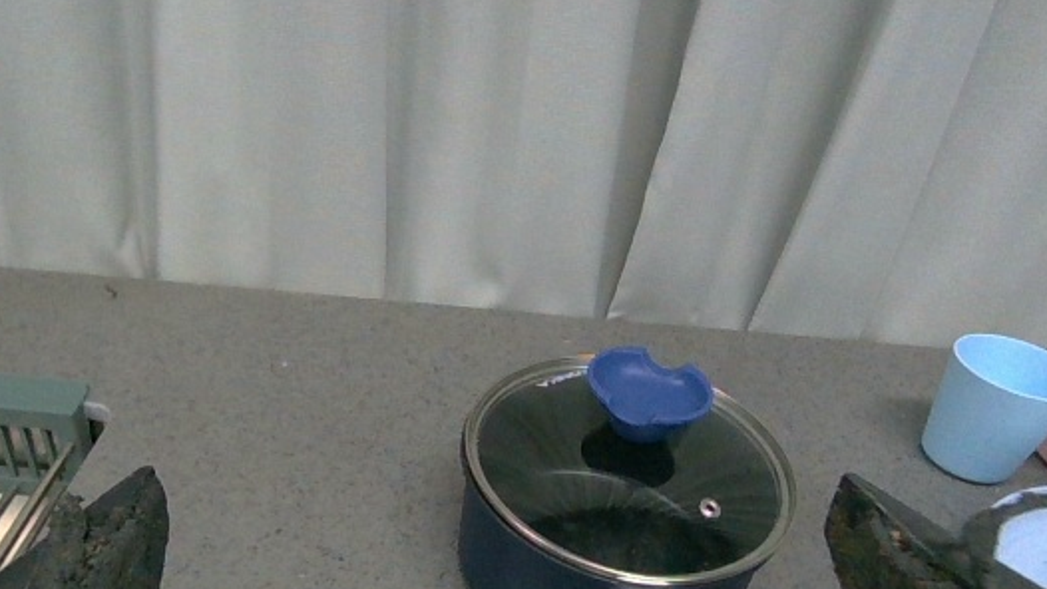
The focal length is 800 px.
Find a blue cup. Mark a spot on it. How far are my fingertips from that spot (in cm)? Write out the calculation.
Where the fingertips would meet: at (498, 497), depth ≈ 10.2 cm
Blue cup: at (990, 418), depth ≈ 52.2 cm
Ahead = object depth − fingertip depth = 52.2 − 10.2 = 42.0 cm
Right of the fingertips ≈ 36.9 cm
Down from the fingertips ≈ 2.5 cm
Total distance = √(ahead² + right² + down²) = √(42.0² + 36.9² + 2.5²) = 56.0 cm
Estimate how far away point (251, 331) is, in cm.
65.8
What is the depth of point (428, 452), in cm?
54.3
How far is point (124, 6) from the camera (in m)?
0.603
